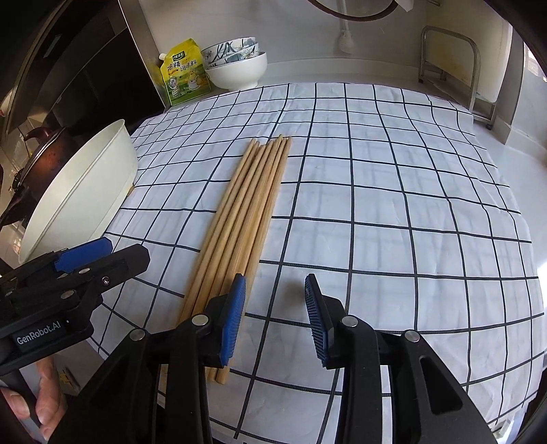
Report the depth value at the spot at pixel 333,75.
36.5 cm
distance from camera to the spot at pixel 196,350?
6.1 cm
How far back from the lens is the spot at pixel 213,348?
6.7 cm
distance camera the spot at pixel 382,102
24.2 cm
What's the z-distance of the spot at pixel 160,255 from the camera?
16.6 cm
